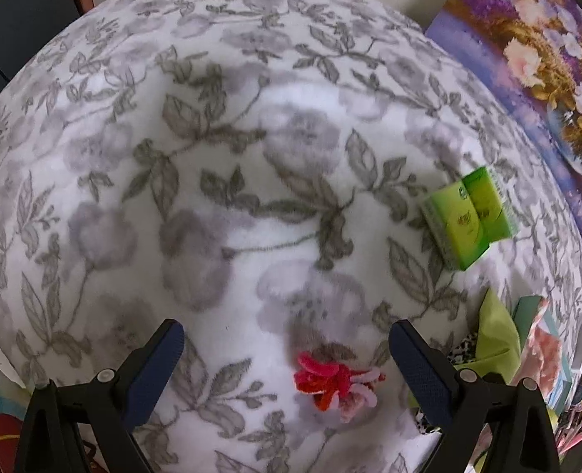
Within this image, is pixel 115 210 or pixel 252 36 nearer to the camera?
pixel 115 210

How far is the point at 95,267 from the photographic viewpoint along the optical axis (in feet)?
0.46

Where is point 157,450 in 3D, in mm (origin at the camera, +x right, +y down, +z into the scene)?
(-96, 153, 116)

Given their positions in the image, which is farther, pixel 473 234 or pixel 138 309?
pixel 473 234

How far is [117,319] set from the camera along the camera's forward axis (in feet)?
0.45

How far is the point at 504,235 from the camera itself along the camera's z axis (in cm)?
15.8

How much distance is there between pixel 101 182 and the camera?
6.02 inches

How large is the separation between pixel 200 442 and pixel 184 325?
88mm

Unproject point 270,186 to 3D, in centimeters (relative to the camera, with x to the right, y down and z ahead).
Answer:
(-1.4, -3.4, 17.3)

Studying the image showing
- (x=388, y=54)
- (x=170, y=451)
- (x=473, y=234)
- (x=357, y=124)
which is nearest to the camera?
(x=170, y=451)

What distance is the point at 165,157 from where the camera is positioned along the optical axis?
6.51 inches

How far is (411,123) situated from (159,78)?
235mm

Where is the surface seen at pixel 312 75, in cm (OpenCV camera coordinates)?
(2.1, -15.1, 20.5)

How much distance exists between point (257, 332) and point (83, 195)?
169 mm

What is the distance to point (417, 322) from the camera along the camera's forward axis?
0.559 ft

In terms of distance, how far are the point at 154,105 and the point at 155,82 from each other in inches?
1.20

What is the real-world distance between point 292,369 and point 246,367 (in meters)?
0.03

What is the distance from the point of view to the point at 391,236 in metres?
0.18

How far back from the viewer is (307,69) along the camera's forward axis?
0.21 metres

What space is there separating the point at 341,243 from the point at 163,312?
0.13 m

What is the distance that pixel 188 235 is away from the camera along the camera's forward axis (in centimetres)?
15.7

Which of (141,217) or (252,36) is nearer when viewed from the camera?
(141,217)

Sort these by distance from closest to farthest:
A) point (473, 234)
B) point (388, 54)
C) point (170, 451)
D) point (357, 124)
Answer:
1. point (170, 451)
2. point (473, 234)
3. point (357, 124)
4. point (388, 54)
